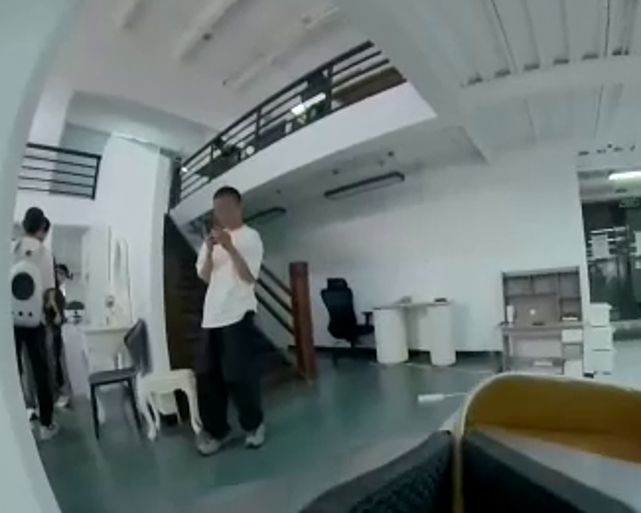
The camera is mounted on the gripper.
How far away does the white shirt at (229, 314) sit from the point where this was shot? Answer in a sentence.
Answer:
It's roughly 1.91m from the lens.
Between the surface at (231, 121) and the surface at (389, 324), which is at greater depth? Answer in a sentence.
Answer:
The surface at (231, 121) is farther.
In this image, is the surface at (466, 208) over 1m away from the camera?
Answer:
yep
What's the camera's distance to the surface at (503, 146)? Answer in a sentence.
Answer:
I'd estimate 3.09m.
